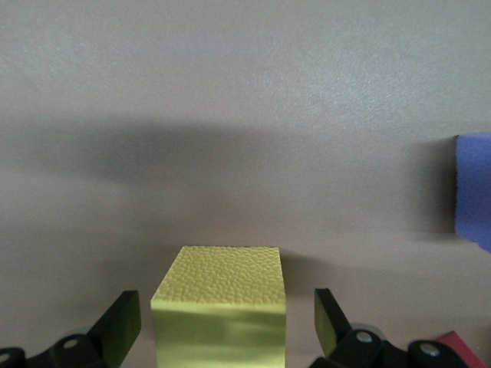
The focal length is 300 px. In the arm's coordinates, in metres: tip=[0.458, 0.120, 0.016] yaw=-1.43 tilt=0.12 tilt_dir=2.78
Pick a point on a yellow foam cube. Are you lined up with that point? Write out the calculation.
Yellow foam cube: pixel (219, 304)
Going straight down, the gripper lands at: (227, 293)
Error right in the image ≈ 0.000 m
Error up in the image ≈ 0.017 m (measured in the arm's xy plane; from this camera angle, the point appears below the landing spot)
Image right, in the arm's axes = (cos(yaw), sin(yaw)) = (cos(-1.43), sin(-1.43)) = (0.140, -0.990)
Image up, in the arm's axes = (-sin(yaw), cos(yaw)) = (0.990, 0.140)
Move = error right × image right + error up × image up = 0.000 × (0.140, -0.990) + 0.017 × (0.990, 0.140) = (0.017, 0.002) m
Target = tip + move = (0.458, 0.120) + (0.017, 0.002) = (0.475, 0.122) m
Length of the move = √(0.017² + 0.002²) = 0.017 m
Lined up (within 0.02 m)? 0.017 < 0.02, so yes
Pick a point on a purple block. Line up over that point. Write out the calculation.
Purple block: pixel (472, 214)
Going straight down, the gripper lands at: (227, 293)
Error right in the image ≈ 0.131 m
Error up in the image ≈ 0.043 m
Image right, in the arm's axes = (cos(yaw), sin(yaw)) = (cos(-1.43), sin(-1.43)) = (0.140, -0.990)
Image up, in the arm's axes = (-sin(yaw), cos(yaw)) = (0.990, 0.140)
Move = error right × image right + error up × image up = 0.131 × (0.140, -0.990) + 0.043 × (0.990, 0.140) = (0.061, -0.124) m
Target = tip + move = (0.458, 0.120) + (0.061, -0.124) = (0.519, -0.004) m
Length of the move = √(0.061² + (-0.124)²) = 0.138 m
Lined up already (within 0.02 m)? 0.138 ≥ 0.02, so no
